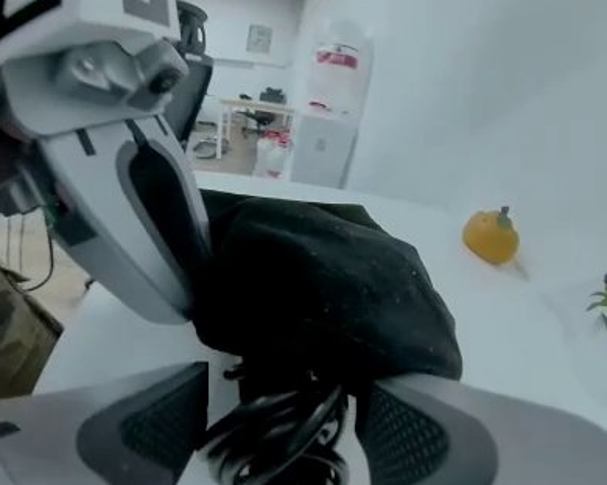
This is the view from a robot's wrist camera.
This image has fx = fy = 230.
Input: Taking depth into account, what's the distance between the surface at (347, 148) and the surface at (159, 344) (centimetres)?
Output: 126.1
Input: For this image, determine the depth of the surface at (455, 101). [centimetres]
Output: 54.0
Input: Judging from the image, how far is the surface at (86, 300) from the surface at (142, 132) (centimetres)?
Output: 14.5
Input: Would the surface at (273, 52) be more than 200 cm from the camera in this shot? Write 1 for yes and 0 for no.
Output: 1
